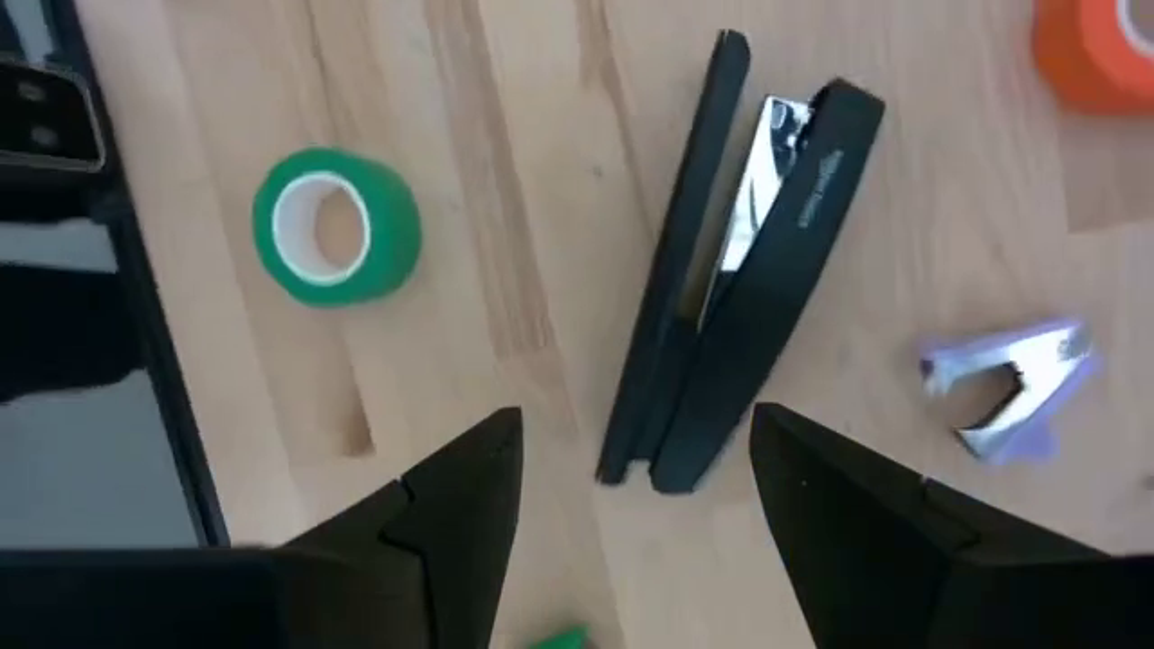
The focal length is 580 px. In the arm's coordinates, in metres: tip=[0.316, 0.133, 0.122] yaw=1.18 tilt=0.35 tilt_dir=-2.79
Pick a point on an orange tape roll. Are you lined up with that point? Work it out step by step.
Orange tape roll: at (1091, 33)
Spot straight below the gripper: (676, 355)
Error right in the picture ≈ 0.118 m
Error up in the picture ≈ 0.099 m
Picture right, in the arm's axes = (cos(yaw), sin(yaw)) = (cos(1.18), sin(1.18)) = (0.381, 0.925)
Picture up, in the arm's axes = (-sin(yaw), cos(yaw)) = (-0.925, 0.381)
Move = error right * picture right + error up * picture up = 0.118 * (0.381, 0.925) + 0.099 * (-0.925, 0.381) = (-0.047, 0.147) m
Goal = tip + move = (0.316, 0.133) + (-0.047, 0.147) = (0.269, 0.280) m
Length of the move = sqrt((-0.047)^2 + 0.147^2) = 0.154 m
Lined up (within 0.02 m)? 0.154 >= 0.02, so no
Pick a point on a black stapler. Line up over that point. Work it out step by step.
Black stapler: at (704, 354)
Spot straight below the gripper: (676, 355)
Error right in the picture ≈ 0.009 m
Error up in the picture ≈ 0.000 m
Picture right, in the arm's axes = (cos(yaw), sin(yaw)) = (cos(1.18), sin(1.18)) = (0.381, 0.925)
Picture up, in the arm's axes = (-sin(yaw), cos(yaw)) = (-0.925, 0.381)
Move = error right * picture right + error up * picture up = 0.009 * (0.381, 0.925) + 0.000 * (-0.925, 0.381) = (0.003, 0.008) m
Goal = tip + move = (0.316, 0.133) + (0.003, 0.008) = (0.319, 0.141) m
Length of the move = sqrt(0.003^2 + 0.008^2) = 0.009 m
Lined up before moving (within 0.02 m)? 0.009 < 0.02, so yes
